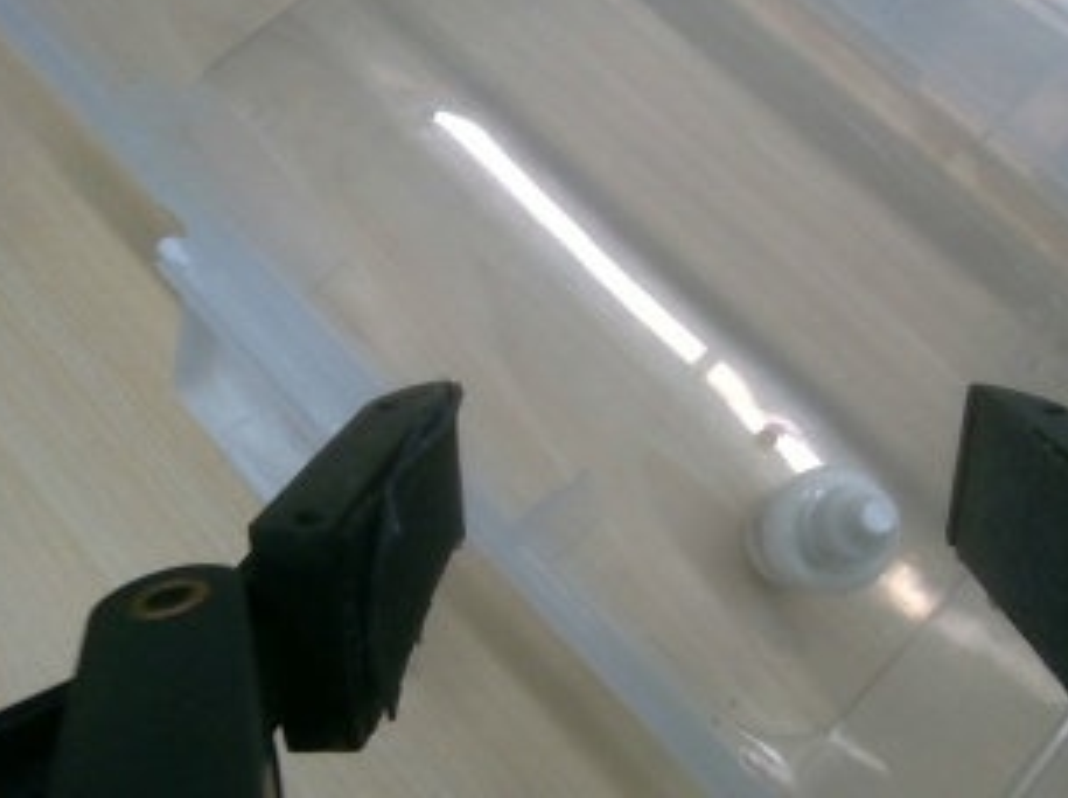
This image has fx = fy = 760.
> What's the actual width across the small white cap seen at column 817, row 530? Give it in cm. Round it. Number only.
4
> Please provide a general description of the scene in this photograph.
A clear plastic container rests on a pale, wood-grained surface, and a bright streak of light is reflected in it. A small, whitish object with a rounded base and a narrow, stepped tip sits within the container. The dark jaws of a gripper are visible on either side of the view.
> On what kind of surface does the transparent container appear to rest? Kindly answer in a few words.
A light wood-grain surface
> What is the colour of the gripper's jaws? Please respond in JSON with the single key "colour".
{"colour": "black"}
